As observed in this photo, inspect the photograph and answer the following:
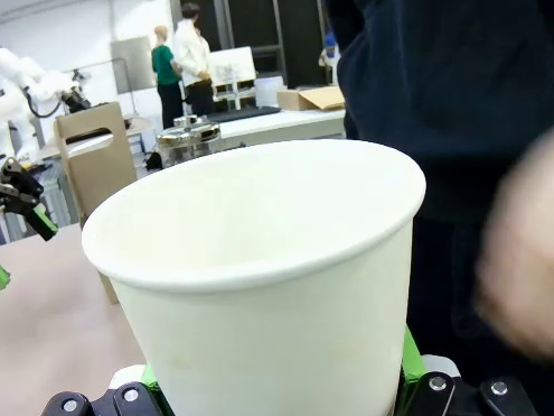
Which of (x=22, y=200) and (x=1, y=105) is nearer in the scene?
(x=1, y=105)

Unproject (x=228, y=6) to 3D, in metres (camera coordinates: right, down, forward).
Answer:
(-0.753, -3.286, 6.062)

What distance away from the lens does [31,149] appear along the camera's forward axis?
2.320m

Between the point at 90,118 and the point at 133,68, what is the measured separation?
5.843 m

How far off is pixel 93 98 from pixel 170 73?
2045 mm

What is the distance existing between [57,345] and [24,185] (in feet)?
0.604

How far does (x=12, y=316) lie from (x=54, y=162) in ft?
6.852

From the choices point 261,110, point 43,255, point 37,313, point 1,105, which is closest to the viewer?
point 1,105

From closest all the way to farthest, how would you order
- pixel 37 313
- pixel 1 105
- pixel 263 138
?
pixel 1 105, pixel 37 313, pixel 263 138

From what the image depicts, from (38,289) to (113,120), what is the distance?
10.38 inches

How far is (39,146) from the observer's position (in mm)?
2636

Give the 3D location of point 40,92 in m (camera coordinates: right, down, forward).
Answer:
(-1.236, -0.621, 1.841)

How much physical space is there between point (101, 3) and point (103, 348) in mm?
6333

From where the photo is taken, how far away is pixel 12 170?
1.278 feet

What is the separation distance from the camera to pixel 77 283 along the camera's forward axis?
0.513 meters

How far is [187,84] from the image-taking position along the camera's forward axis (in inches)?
159.59

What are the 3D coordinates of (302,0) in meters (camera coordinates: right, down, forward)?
(0.482, -3.659, 6.575)

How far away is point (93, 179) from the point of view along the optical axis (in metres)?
0.478

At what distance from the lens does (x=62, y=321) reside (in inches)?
16.82

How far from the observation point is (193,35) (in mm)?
3918

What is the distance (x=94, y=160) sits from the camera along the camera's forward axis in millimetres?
475

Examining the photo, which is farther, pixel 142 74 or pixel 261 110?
pixel 142 74
